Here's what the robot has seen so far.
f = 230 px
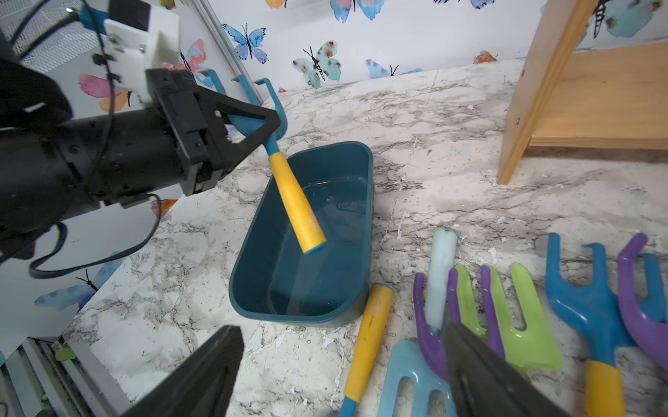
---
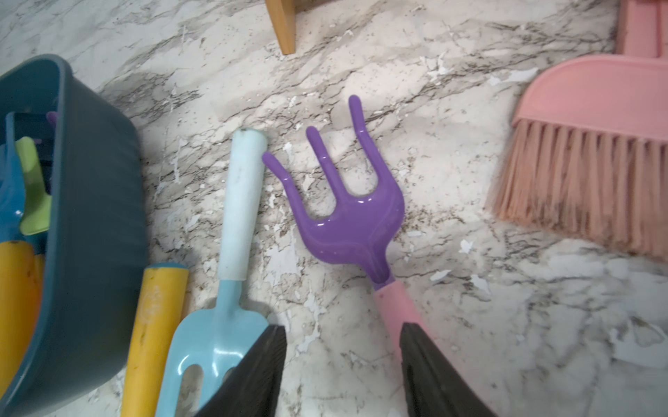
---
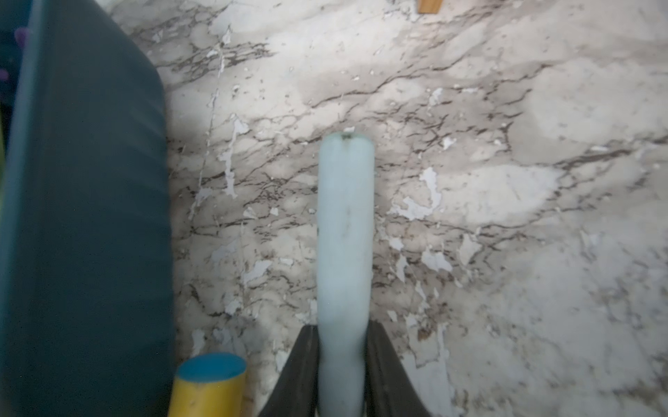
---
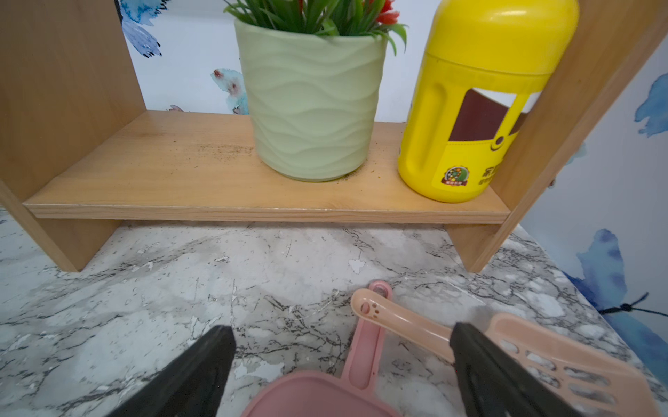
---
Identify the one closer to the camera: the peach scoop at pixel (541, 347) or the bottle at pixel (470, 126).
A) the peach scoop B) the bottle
B)
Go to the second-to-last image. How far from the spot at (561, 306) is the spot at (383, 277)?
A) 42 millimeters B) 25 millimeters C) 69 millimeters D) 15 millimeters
C)
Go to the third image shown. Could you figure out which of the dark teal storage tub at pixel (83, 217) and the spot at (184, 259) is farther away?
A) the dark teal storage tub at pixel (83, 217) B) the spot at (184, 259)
B)
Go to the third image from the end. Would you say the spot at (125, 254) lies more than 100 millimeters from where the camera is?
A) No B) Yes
B)
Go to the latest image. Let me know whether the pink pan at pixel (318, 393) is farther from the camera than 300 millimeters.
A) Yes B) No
B)
